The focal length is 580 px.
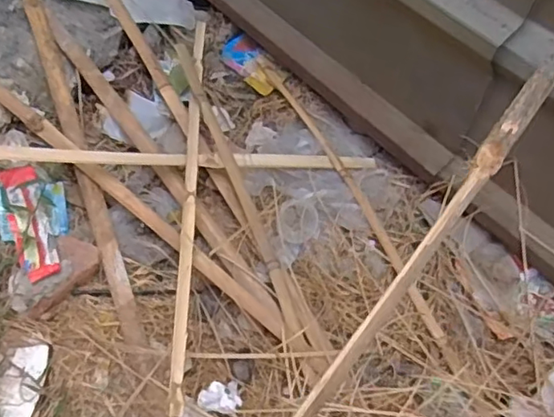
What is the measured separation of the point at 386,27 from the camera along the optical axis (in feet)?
3.068

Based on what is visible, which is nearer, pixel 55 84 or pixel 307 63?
pixel 55 84

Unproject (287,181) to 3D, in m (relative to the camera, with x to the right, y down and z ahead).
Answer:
(0.017, -0.047, 0.986)

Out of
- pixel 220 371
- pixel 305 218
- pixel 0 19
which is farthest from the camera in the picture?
pixel 0 19

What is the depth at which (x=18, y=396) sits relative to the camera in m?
0.757

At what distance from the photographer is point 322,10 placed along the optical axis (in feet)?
3.336

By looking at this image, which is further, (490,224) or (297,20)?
(297,20)

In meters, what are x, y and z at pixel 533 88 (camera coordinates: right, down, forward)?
(0.182, -0.085, 0.417)

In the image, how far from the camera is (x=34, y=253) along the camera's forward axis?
835 mm

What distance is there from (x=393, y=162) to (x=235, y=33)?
1.387ft

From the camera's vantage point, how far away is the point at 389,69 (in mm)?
963

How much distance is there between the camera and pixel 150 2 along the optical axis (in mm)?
1137

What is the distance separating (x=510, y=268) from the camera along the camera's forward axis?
92.1 cm

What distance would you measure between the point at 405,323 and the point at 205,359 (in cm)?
29.9

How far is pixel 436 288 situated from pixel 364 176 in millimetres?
216

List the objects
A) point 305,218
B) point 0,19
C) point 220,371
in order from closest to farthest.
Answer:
point 220,371 < point 305,218 < point 0,19

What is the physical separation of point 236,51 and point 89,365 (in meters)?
0.653

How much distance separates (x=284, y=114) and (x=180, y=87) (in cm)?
19.7

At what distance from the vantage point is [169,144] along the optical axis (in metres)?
1.004

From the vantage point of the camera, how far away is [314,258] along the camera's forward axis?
90.3cm

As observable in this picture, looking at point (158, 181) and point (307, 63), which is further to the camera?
point (307, 63)

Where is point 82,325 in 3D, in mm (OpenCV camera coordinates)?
(-276, 165, 811)

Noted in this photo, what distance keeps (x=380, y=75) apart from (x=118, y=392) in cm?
64.7
